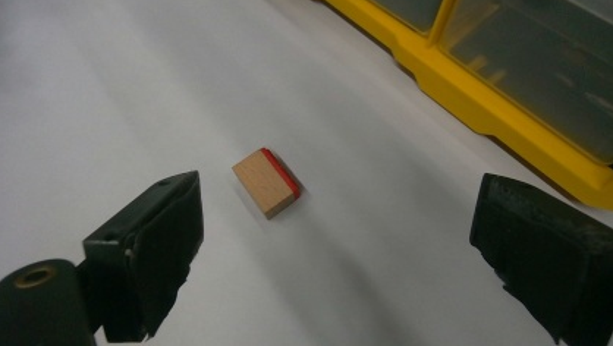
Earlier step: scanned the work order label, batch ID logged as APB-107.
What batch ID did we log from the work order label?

The logged batch ID was APB-107.

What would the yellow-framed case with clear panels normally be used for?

It's normally used for storing and organizing small parts or tools.

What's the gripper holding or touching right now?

Nothing, the jaws are open and empty.

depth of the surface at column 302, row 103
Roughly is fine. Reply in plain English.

22 cm from the camera.

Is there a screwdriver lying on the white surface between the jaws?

No, there isn't one.

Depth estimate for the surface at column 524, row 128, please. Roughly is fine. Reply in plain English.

It's about 18 cm away.

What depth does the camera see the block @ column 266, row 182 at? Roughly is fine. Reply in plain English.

Somewhere near 18 cm.

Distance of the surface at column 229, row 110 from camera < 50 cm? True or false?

true

